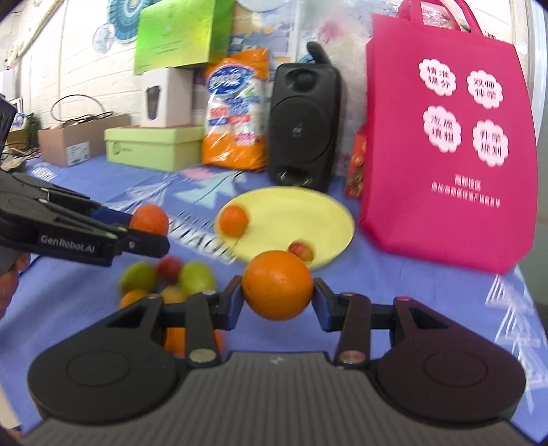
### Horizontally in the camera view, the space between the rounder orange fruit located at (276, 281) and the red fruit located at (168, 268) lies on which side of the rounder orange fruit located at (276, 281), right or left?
Left

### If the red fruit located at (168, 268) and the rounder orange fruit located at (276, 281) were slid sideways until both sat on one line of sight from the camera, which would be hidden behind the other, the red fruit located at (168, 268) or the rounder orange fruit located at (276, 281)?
The red fruit

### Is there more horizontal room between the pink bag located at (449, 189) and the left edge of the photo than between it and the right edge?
Yes

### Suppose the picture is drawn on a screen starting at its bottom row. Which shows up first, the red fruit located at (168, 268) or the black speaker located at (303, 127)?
The red fruit

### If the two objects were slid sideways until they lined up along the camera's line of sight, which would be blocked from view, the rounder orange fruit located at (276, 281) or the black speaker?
The black speaker

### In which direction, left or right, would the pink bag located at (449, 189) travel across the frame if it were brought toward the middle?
Left

